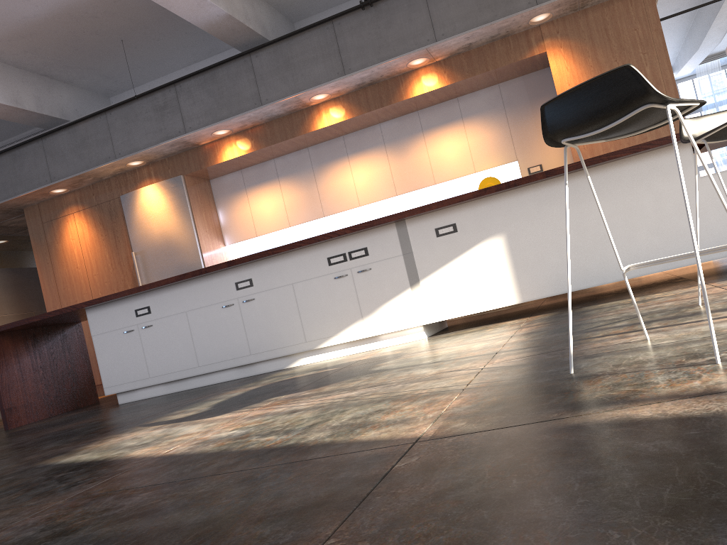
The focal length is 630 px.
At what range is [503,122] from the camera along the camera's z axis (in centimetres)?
709

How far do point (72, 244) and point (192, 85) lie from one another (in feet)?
9.49

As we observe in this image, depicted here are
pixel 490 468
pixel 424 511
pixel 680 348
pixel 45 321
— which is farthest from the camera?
pixel 45 321

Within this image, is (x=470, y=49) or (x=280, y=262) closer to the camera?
(x=280, y=262)

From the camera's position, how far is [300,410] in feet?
8.30

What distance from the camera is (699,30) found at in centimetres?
1102

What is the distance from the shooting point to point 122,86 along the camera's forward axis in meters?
8.43

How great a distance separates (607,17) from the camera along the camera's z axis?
619 centimetres

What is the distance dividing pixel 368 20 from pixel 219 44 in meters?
2.43

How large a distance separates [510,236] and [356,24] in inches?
129

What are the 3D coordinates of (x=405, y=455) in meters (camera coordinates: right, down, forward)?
(0.04, 0.38, 1.42)

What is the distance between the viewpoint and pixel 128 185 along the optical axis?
26.3ft

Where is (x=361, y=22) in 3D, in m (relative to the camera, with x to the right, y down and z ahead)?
(-0.30, -2.71, 6.45)

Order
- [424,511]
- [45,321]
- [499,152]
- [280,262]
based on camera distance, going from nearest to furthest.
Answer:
[424,511] < [280,262] < [45,321] < [499,152]

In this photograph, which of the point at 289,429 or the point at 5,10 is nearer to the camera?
the point at 289,429

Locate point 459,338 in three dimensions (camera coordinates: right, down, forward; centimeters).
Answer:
(45, 34, 411)

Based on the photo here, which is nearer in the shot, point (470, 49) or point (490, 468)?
point (490, 468)

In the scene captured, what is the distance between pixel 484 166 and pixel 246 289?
3.32 meters

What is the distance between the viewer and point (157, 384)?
18.2ft

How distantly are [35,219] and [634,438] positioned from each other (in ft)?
29.8

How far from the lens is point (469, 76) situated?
6639 mm

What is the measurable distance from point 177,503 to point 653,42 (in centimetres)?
621

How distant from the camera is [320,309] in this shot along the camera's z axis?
499cm
